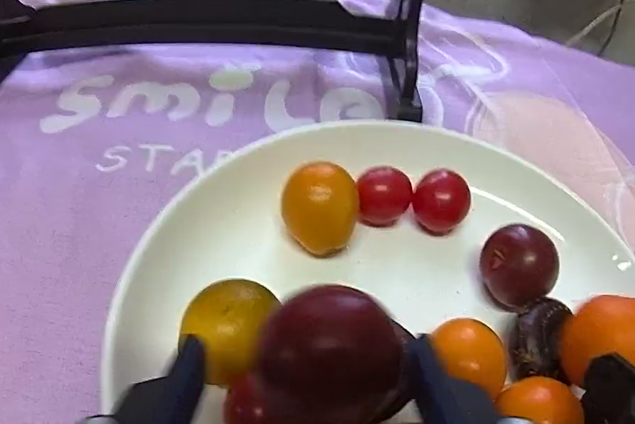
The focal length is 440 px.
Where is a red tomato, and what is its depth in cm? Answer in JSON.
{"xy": [384, 187], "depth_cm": 21.0}
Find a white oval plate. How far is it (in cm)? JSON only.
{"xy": [235, 232], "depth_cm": 20.0}
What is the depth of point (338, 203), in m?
0.192
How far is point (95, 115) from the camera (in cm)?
26.4
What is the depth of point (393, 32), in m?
0.280
